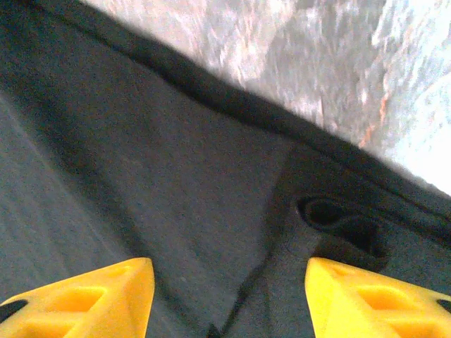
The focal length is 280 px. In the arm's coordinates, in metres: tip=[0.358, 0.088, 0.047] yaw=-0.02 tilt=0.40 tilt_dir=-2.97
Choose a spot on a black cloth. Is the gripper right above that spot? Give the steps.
Black cloth: at (135, 155)
Going straight down, the gripper lands at: (255, 218)
Offset right in the picture ≈ -0.055 m
Offset up in the picture ≈ 0.020 m
Picture right, in the arm's axes = (cos(yaw), sin(yaw)) = (cos(-0.02), sin(-0.02)) = (1.000, -0.020)
Picture up, in the arm's axes = (-sin(yaw), cos(yaw)) = (0.020, 1.000)
Move = offset right × picture right + offset up × picture up = -0.055 × (1.000, -0.020) + 0.020 × (0.020, 1.000) = (-0.055, 0.021) m
New position = tip + move = (0.358, 0.088) + (-0.055, 0.021) = (0.303, 0.109) m
Distance to move = √((-0.055)² + 0.021²) = 0.059 m
Lined up (within 0.02 m)? 0.059 ≥ 0.02, so no
